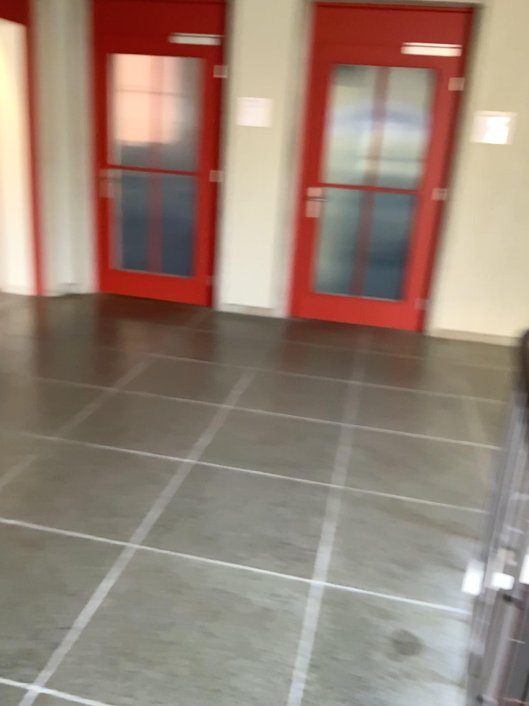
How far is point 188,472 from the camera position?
2.89m

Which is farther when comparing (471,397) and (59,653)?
(471,397)

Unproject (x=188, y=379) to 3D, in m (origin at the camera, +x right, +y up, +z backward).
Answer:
(-0.46, -0.16, -3.95)

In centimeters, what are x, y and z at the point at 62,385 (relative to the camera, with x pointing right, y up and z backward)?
(-117, -19, -373)

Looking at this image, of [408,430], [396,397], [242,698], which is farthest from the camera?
[396,397]

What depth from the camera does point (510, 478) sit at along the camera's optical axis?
2077 millimetres

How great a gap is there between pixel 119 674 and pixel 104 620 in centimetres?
23

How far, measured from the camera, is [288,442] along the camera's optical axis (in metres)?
3.25

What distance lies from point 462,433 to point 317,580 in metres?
1.59

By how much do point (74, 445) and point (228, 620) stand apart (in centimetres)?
135

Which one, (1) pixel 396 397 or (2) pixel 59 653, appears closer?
(2) pixel 59 653

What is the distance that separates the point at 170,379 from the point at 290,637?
218 centimetres

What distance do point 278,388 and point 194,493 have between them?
1311 millimetres

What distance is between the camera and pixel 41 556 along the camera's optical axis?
2255 mm

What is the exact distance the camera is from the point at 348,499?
278 centimetres

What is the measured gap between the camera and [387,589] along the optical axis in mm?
2230

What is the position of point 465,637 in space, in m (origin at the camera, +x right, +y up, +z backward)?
(0.63, -0.90, -2.03)

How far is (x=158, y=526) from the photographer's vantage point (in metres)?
2.48

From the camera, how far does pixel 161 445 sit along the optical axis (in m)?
3.12

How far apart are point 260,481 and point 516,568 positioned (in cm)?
145

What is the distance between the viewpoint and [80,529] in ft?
7.93

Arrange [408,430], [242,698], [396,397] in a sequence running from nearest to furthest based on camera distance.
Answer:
1. [242,698]
2. [408,430]
3. [396,397]
